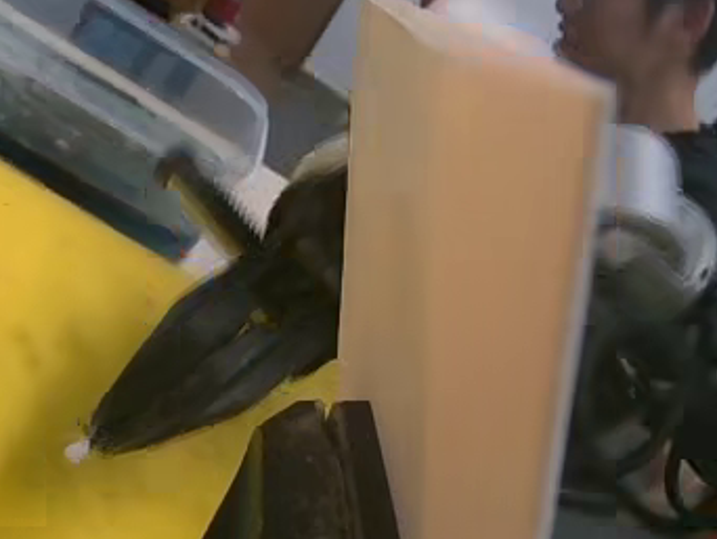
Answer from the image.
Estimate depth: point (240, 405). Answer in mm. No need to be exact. around 197 millimeters
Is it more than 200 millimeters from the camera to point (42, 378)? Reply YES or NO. YES
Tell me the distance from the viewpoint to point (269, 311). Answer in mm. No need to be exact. around 213 millimeters
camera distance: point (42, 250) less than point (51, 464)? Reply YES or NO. NO
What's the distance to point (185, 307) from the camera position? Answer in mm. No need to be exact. around 200 millimeters
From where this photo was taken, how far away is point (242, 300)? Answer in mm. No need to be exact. around 208 millimeters
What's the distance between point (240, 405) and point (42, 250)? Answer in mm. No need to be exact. around 142 millimeters
